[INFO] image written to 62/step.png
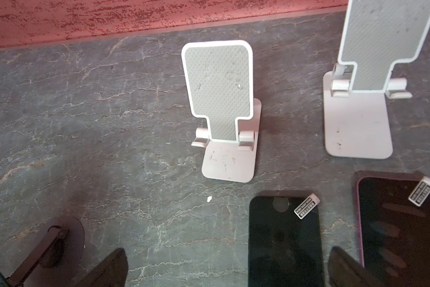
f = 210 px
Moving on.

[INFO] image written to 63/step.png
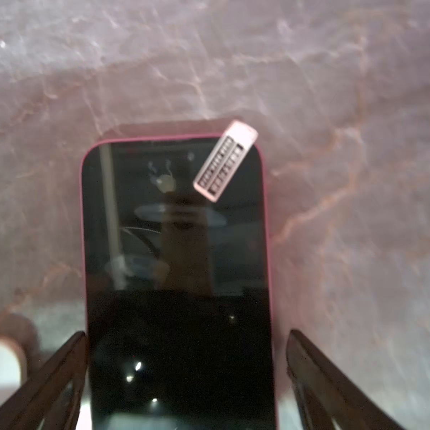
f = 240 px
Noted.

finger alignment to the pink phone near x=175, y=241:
0.2 centimetres to the left, 3.6 centimetres up
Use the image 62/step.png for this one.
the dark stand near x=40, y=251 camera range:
24.6 centimetres
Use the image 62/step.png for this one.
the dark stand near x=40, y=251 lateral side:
left
